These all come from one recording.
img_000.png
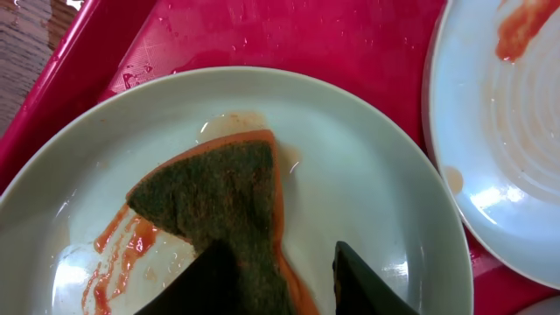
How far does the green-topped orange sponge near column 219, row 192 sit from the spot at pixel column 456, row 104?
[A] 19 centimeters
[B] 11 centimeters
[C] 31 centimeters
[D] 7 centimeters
B
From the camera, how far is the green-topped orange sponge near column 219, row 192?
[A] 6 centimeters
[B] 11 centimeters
B
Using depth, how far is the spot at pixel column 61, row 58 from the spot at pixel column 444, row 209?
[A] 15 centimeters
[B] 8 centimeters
A
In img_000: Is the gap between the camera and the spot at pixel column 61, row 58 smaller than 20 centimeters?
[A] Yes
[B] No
A
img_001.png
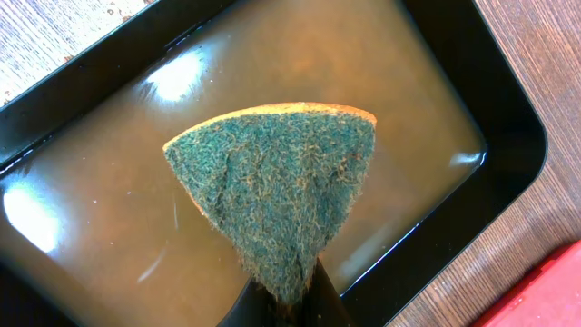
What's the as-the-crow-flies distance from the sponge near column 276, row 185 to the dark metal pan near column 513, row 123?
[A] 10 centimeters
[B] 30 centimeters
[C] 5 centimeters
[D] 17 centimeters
D
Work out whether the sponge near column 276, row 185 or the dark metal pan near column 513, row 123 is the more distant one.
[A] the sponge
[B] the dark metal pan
B
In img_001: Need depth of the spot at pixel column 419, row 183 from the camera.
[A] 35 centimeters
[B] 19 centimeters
B
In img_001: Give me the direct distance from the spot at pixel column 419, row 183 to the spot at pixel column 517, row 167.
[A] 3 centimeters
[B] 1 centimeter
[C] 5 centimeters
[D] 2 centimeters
C
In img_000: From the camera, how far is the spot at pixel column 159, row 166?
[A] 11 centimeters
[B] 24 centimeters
A
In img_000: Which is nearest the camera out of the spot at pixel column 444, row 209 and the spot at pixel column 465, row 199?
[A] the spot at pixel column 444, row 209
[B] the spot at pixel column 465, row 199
A
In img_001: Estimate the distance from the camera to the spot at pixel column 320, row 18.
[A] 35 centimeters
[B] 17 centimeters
B
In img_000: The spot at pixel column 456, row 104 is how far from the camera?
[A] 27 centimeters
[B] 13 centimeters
B
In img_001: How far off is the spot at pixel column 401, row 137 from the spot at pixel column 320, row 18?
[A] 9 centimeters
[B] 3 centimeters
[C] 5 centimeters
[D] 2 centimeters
A
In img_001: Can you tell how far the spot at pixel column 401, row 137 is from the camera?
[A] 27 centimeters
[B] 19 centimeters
B
